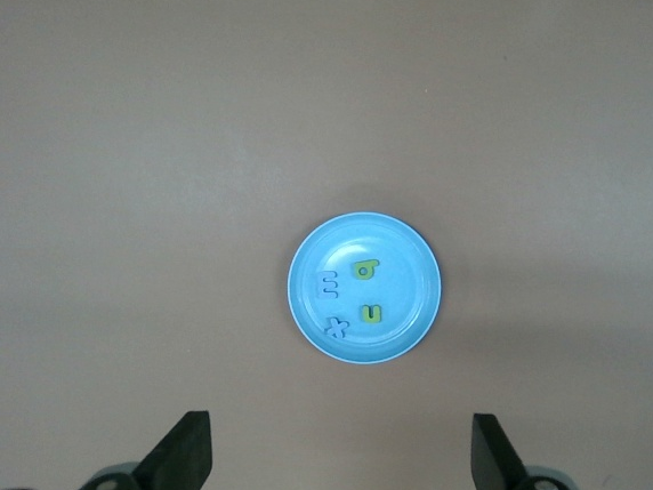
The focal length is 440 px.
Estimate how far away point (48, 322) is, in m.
0.61
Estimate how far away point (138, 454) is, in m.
0.63
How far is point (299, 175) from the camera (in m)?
0.59
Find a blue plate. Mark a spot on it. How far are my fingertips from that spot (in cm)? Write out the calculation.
Where the fingertips would meet: pixel (341, 438), depth ≈ 16.4 cm
Blue plate: pixel (363, 288), depth ≈ 59.9 cm
Ahead = object depth - fingertip depth = 59.9 - 16.4 = 43.5 cm
Right of the fingertips ≈ 0.3 cm
Down from the fingertips ≈ -3.9 cm
Distance = sqrt(ahead^2 + right^2 + down^2) = sqrt(43.5^2 + 0.3^2 + (-3.9)^2) = 43.7 cm
